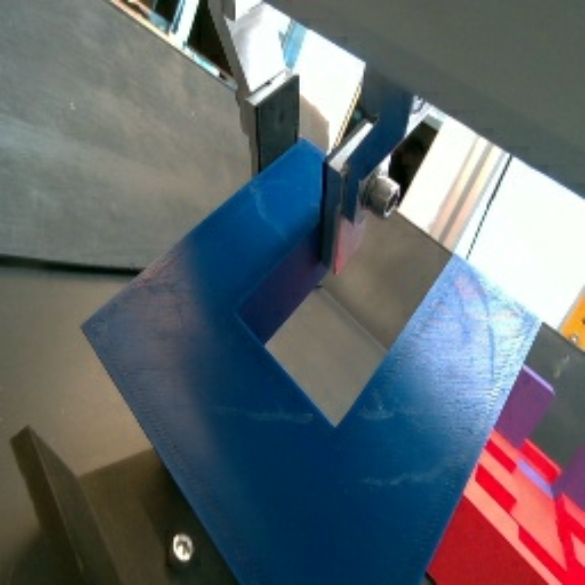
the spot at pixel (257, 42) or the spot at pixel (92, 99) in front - The spot at pixel (257, 42).
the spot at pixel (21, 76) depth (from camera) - 10.4 inches.
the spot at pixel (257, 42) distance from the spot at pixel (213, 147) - 13.0 inches.
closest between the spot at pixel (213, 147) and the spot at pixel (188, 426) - The spot at pixel (188, 426).
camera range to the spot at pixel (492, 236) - 23.6 inches.
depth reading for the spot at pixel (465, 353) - 4.0 inches.
